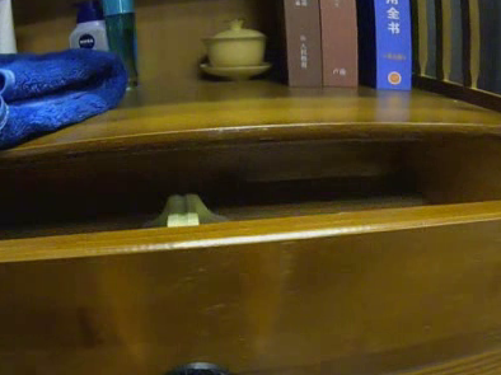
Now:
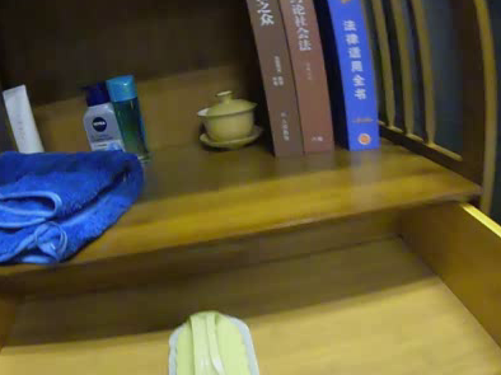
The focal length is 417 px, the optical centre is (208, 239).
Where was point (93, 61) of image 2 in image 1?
out of view
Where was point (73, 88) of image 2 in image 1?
[64, 6]
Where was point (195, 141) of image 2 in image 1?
[194, 72]
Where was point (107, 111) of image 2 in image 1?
[97, 27]
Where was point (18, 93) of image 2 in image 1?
[2, 3]
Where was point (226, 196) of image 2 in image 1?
[227, 106]
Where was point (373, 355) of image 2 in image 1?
hidden
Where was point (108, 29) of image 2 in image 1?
out of view
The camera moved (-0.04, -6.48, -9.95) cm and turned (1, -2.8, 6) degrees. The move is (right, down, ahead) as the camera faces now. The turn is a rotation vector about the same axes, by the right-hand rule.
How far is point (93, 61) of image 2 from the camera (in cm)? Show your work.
Same point in image 1: out of view, so can't triangulate
Depth ≈ 56.2 cm
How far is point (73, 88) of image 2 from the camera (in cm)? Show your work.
Same point in image 1: (64, 6)
Lens distortion: too large to triangulate
Depth ≈ 58.1 cm
